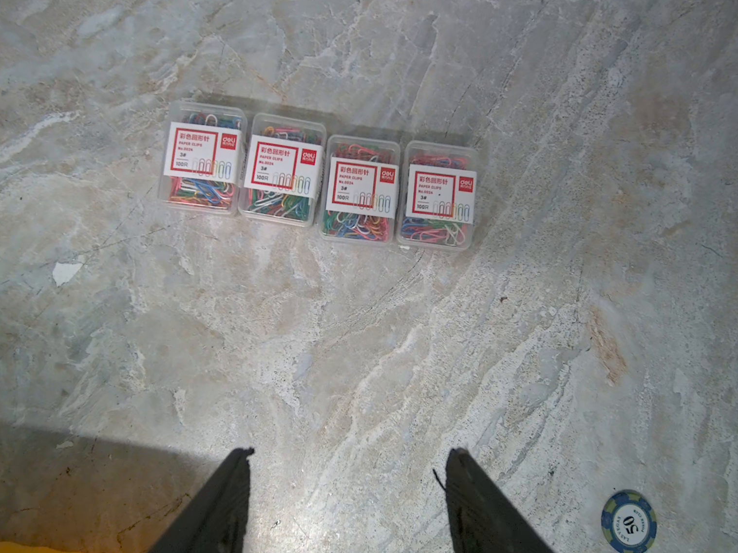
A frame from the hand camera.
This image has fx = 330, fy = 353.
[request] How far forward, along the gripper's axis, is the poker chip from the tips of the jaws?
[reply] Approx. 83 mm
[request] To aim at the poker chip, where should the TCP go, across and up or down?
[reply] Right 208 mm, then down 162 mm
